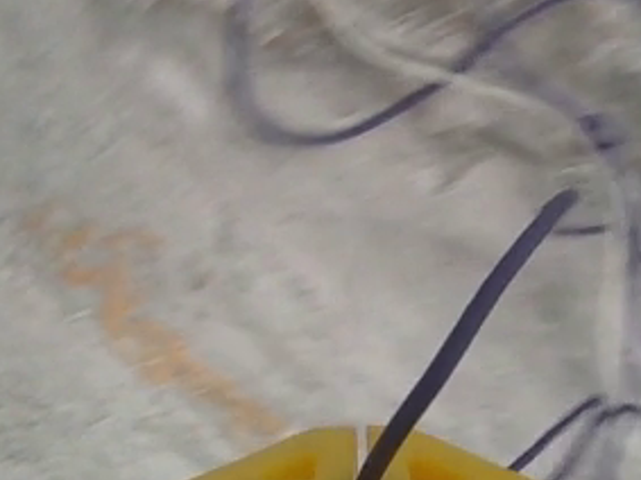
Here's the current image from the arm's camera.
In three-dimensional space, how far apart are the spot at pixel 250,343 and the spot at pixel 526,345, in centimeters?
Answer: A string stretched from the spot at pixel 250,343 to the spot at pixel 526,345 would measure 7.4cm.
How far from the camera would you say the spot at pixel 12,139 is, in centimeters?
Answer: The spot at pixel 12,139 is at a depth of 17.0cm.
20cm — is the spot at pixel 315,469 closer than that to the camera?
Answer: yep
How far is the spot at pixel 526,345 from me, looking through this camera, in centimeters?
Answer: In camera coordinates, the spot at pixel 526,345 has a depth of 22.5cm.
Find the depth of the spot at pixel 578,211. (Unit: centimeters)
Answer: The spot at pixel 578,211 sits 23.1cm from the camera.
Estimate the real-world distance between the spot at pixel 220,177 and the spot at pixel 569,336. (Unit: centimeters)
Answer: Between the spot at pixel 220,177 and the spot at pixel 569,336, the distance is 10.3cm.
